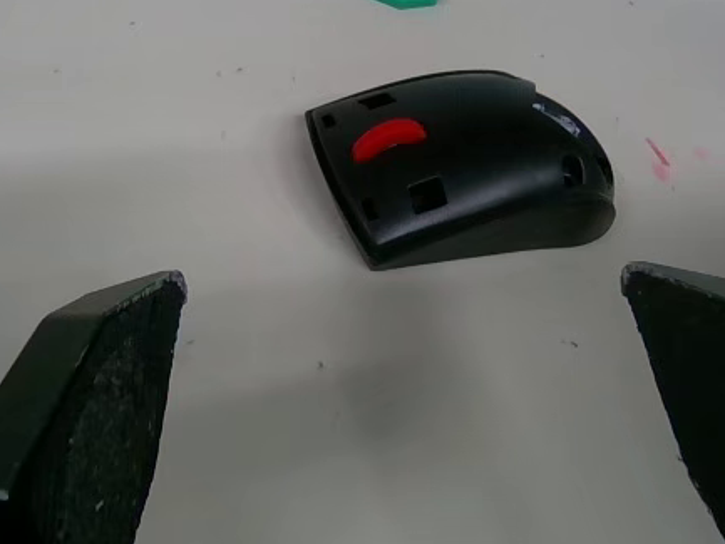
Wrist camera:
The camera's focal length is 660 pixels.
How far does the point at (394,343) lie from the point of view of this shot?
0.168 meters
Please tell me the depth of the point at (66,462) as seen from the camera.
0.063 meters
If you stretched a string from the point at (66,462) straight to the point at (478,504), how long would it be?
0.107 meters
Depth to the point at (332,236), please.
0.181 meters
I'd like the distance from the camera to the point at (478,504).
0.149 meters
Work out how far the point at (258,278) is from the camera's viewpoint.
0.166 meters
